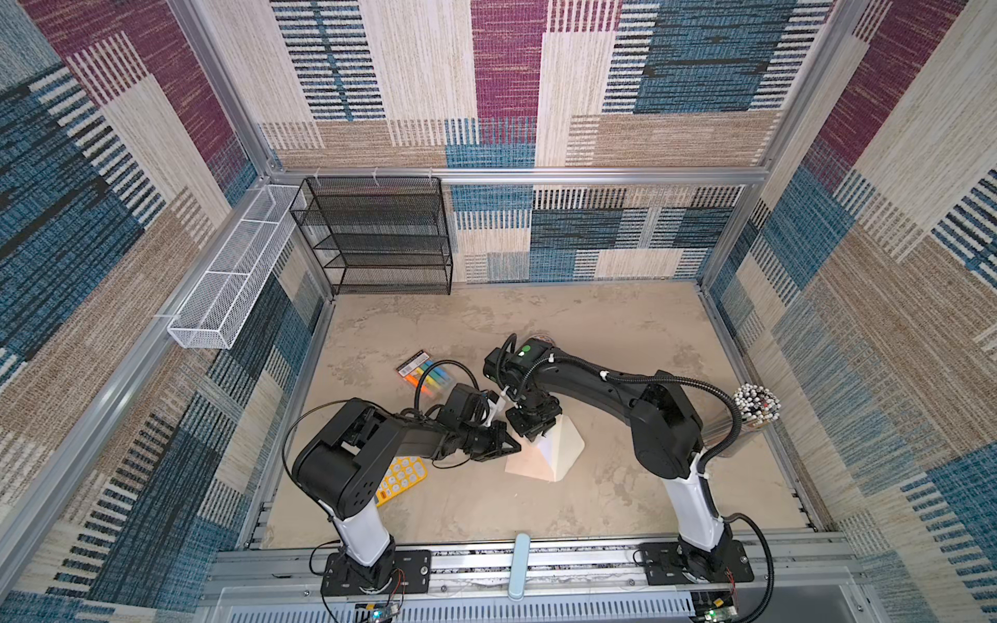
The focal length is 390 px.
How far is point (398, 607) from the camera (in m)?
0.711
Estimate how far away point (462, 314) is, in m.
1.158
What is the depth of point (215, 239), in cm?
77.8
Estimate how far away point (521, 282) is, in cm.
126.4
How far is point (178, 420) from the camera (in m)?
0.691
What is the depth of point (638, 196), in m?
1.043
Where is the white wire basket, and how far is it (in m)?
(211, 316), 0.711 m
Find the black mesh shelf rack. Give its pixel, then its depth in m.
(369, 235), 1.112 m
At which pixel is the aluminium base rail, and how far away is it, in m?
(610, 573), 0.748 m
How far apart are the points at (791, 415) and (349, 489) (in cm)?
95.9
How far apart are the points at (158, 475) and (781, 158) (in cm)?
140.2
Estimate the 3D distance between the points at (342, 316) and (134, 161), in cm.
60.9
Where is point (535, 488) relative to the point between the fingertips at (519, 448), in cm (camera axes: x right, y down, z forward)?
3.4, 7.3, -4.6
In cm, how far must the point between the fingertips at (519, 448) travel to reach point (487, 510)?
14.6
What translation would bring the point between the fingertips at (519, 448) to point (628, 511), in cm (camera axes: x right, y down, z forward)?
22.4, 10.7, -7.6
